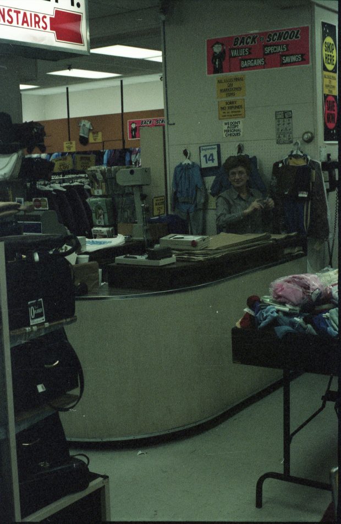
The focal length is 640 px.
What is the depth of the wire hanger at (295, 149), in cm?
530.5
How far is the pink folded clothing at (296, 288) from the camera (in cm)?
296.3
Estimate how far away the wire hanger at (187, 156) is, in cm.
593.8
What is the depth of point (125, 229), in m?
7.023
